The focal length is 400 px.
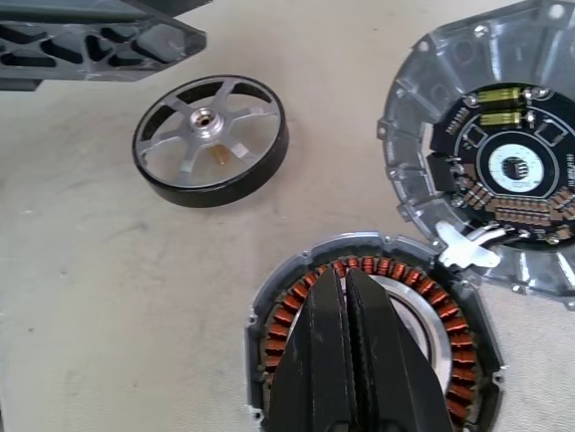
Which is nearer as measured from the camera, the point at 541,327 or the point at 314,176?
the point at 541,327

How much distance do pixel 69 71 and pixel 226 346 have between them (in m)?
0.12

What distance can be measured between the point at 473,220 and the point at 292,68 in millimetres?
174

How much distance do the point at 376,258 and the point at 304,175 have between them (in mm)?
72

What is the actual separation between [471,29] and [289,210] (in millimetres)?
123

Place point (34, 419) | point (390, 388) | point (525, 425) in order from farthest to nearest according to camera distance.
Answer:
1. point (34, 419)
2. point (525, 425)
3. point (390, 388)

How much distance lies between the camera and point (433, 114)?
120 millimetres

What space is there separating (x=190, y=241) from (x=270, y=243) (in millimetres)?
42

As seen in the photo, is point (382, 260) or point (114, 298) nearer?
point (382, 260)

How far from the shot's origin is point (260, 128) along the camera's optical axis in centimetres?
20.8

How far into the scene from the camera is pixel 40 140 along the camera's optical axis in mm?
266

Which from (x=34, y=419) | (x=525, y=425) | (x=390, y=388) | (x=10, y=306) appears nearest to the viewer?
(x=390, y=388)

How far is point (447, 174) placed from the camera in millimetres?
131

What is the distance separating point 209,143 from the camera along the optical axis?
0.655ft

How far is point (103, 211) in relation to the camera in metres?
0.22

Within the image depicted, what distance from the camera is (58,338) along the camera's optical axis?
0.19 meters

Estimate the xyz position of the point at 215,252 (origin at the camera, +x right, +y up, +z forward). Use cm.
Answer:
(-3.6, -1.8, 19.8)

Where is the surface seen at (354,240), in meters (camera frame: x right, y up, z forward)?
(0.027, -0.010, 0.161)

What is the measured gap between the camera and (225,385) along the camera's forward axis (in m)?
0.16

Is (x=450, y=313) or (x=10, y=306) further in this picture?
(x=10, y=306)

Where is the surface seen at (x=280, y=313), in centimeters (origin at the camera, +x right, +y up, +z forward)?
(-0.3, -3.8, 15.3)

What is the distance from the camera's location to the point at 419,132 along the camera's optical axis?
12.8cm
